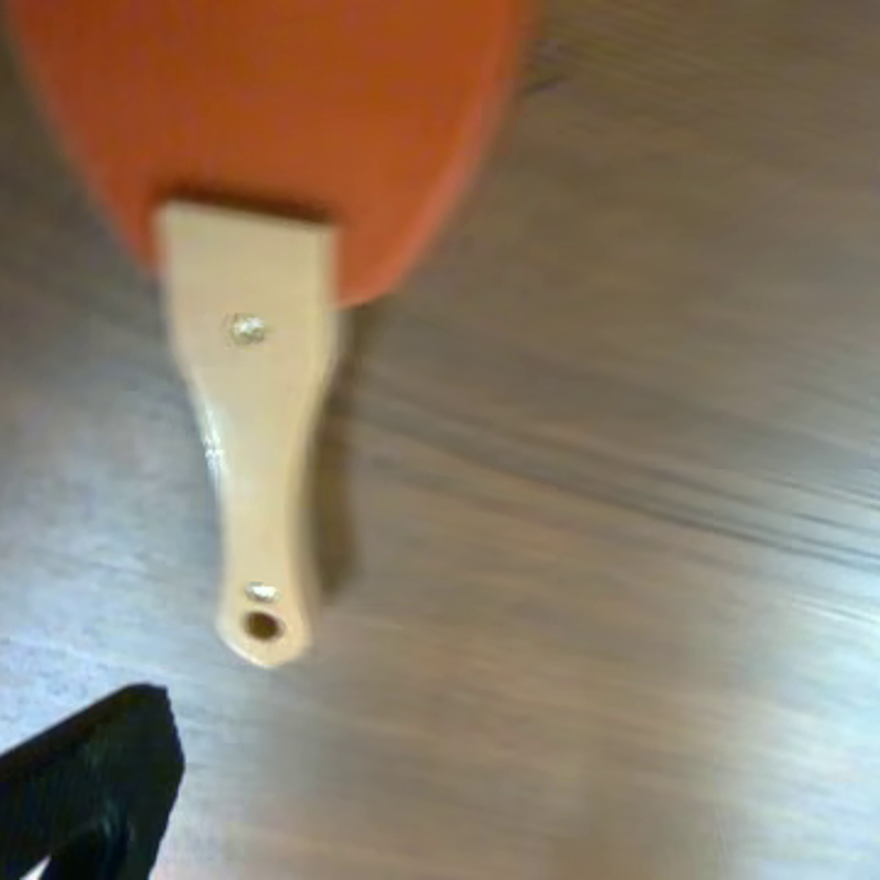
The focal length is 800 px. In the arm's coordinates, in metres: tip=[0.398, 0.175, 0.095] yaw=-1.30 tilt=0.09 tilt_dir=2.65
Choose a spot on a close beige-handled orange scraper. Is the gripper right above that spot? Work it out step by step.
Close beige-handled orange scraper: pixel (272, 123)
Going straight down, the gripper lands at: (585, 363)
Error right in the picture ≈ -0.060 m
Error up in the picture ≈ 0.054 m
Picture right, in the arm's axes = (cos(yaw), sin(yaw)) = (cos(-1.30), sin(-1.30)) = (0.267, -0.964)
Picture up, in the arm's axes = (-sin(yaw), cos(yaw)) = (0.964, 0.267)
Move = error right × picture right + error up × picture up = -0.060 × (0.267, -0.964) + 0.054 × (0.964, 0.267) = (0.036, 0.072) m
Goal = tip + move = (0.398, 0.175) + (0.036, 0.072) = (0.434, 0.247) m
Distance to move = √(0.036² + 0.072²) = 0.080 m
Lined up (within 0.02 m)? 0.080 ≥ 0.02, so no
